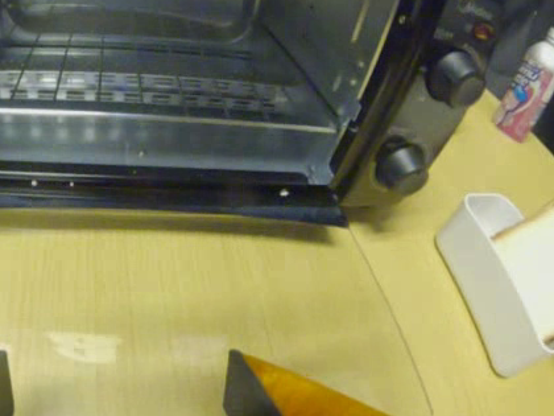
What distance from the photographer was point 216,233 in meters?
0.258

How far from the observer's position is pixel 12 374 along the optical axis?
15.4 cm

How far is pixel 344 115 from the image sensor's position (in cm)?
25.7

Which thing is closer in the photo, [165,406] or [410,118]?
[165,406]

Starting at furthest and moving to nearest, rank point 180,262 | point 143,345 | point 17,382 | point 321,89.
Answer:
point 321,89, point 180,262, point 143,345, point 17,382

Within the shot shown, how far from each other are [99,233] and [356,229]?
0.176 metres

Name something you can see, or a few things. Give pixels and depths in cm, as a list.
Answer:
- black toaster oven (438, 46): 20.5 cm
- white holder (480, 268): 28.5 cm

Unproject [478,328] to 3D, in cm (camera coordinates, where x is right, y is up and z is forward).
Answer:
(15.3, -9.5, 27.9)

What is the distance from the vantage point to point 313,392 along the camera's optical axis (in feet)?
0.399

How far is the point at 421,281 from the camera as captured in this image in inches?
11.50

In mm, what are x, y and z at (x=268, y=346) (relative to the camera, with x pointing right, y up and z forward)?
(0, -81, 216)

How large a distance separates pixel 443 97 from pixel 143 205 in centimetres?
18.0

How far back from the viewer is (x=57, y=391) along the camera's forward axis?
15.8 centimetres

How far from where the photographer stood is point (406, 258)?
1.000 ft

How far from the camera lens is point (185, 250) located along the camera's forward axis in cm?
24.0

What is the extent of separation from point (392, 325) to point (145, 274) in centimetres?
15.4

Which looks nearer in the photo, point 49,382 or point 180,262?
point 49,382

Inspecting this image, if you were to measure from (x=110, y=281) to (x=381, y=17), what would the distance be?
21.8 centimetres
